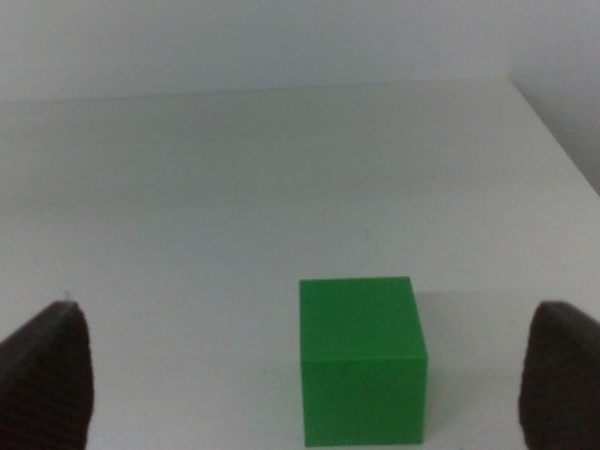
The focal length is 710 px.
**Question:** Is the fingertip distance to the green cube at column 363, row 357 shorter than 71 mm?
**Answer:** no

